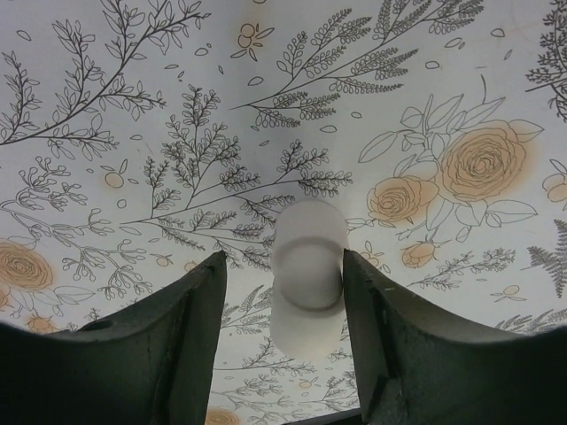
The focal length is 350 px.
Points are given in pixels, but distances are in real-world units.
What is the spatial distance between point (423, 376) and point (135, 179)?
0.504 ft

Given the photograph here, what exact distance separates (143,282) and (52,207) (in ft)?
0.21

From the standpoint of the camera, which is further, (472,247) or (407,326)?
(472,247)

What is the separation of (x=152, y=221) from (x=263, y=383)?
161mm

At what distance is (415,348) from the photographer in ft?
0.22

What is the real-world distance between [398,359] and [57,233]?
0.19 metres

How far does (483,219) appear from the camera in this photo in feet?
0.58

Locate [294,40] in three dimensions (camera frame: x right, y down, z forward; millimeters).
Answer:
(2, -67, 133)

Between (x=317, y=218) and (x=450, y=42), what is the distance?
89mm

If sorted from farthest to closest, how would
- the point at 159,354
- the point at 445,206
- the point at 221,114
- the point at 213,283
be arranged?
the point at 445,206 > the point at 221,114 > the point at 213,283 > the point at 159,354

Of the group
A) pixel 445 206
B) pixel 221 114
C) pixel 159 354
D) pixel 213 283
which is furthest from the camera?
pixel 445 206

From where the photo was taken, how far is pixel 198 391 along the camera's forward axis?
0.10 meters

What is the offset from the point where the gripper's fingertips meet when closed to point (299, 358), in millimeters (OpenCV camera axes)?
(7, 42, -3)

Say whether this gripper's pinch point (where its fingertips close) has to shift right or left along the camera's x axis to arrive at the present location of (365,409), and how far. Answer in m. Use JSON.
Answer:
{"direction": "right", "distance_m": 0.026}

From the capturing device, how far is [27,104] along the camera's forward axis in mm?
150

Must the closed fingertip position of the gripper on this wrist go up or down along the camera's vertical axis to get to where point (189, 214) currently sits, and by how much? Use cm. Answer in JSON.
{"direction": "up", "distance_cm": 1.9}

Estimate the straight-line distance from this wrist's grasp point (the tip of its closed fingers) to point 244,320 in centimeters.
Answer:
9.6

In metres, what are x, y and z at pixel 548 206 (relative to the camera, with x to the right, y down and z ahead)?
(0.129, -0.003, 0.170)

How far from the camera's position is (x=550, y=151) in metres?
0.15

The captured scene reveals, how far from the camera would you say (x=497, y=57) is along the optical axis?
0.13 meters

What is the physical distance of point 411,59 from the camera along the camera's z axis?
0.444 ft

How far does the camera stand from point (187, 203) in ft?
0.58

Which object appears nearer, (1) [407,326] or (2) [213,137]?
(1) [407,326]

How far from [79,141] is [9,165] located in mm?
42

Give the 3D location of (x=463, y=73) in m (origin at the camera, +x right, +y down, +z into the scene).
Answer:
(0.070, -0.056, 0.137)

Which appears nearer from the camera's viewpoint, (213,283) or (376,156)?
(213,283)

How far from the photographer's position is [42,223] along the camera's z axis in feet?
0.61
